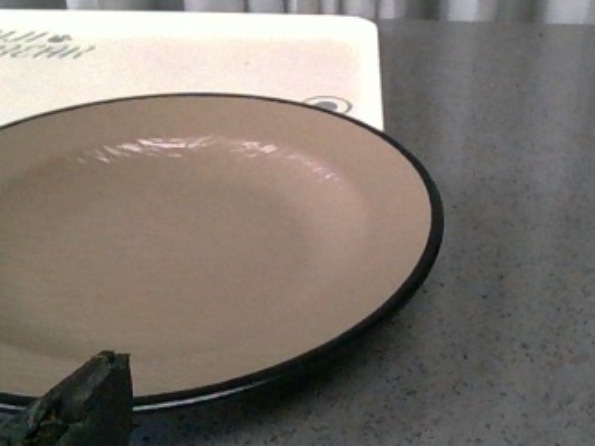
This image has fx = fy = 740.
How far into the scene is the plate located at (x=216, y=238), counting from the camera, in cm? No need to be exact. Answer in JSON. -> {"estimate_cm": 33}
The plate located at (x=216, y=238) sits on which side of the fingers, left or right? Answer in JSON. -> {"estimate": "left"}
